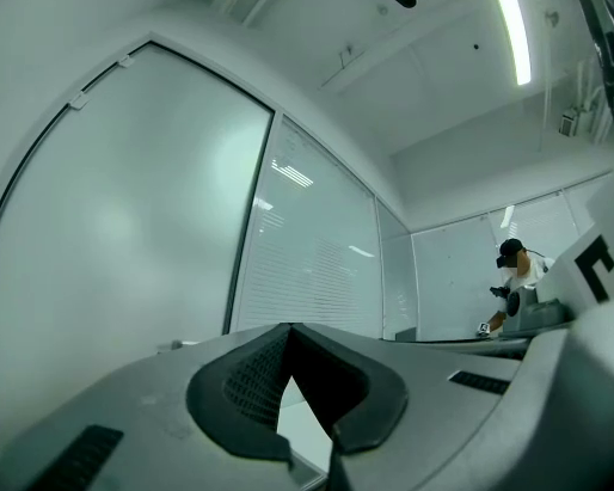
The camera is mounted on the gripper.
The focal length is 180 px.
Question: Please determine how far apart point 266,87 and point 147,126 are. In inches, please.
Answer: 33.7

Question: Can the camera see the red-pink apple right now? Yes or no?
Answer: no

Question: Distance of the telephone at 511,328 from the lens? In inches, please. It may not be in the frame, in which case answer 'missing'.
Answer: missing

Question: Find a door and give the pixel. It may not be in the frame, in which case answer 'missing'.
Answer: 129,255

